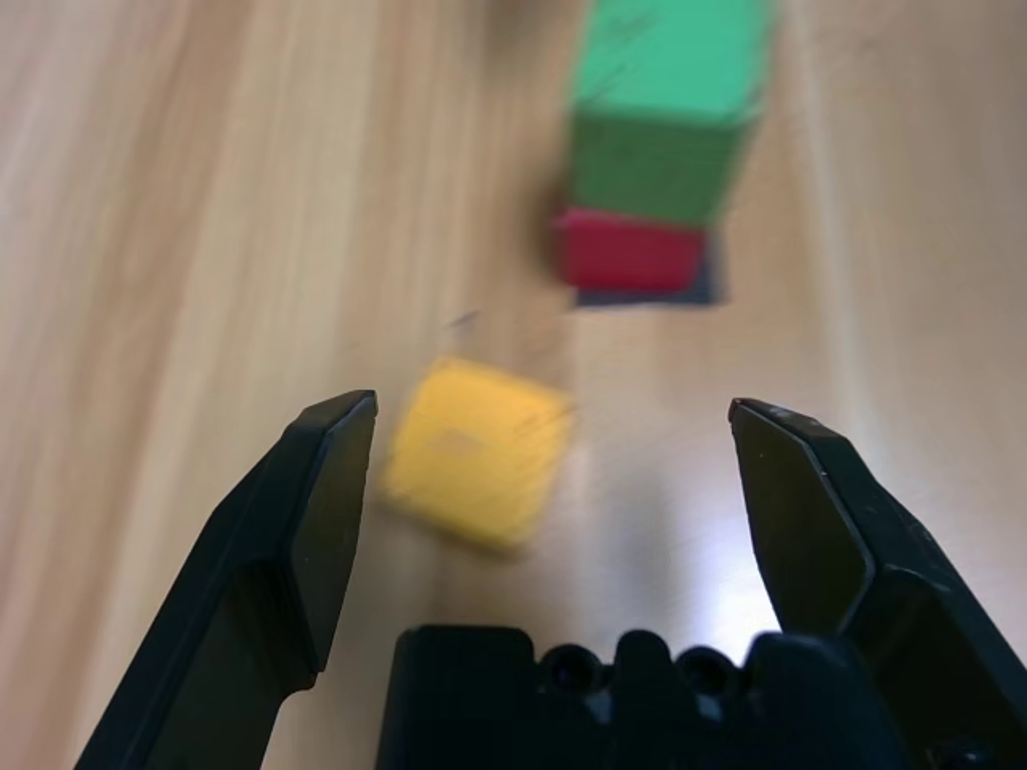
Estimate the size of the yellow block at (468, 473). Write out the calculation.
True span: about 4.0 cm
Endpoints: (448, 529), (506, 374)
Span in pixels = sqrt((506 - 448)^2 + (529 - 374)^2) = 165 px
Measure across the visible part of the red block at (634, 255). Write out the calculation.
True span: about 4.1 cm
Endpoints: (561, 245), (699, 265)
Span in pixels = sqrt((699 - 561)^2 + (265 - 245)^2) = 139 px
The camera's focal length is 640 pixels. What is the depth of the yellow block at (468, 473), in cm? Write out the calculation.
Depth = focal length * true span / span in pixels = 640 * 4.0 / 165 = 15.5 cm
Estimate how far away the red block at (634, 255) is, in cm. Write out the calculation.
Depth = focal length * true span / span in pixels = 640 * 4.1 / 139 = 18.9 cm
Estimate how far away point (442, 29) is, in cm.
25.2
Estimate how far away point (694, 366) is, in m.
0.192
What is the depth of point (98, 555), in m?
0.191
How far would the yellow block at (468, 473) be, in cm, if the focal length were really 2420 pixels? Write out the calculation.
Depth = focal length * true span / span in pixels = 2420 * 4.0 / 165 = 58.7 cm
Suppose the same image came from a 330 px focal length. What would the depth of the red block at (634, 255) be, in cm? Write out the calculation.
Depth = focal length * true span / span in pixels = 330 * 4.1 / 139 = 9.7 cm
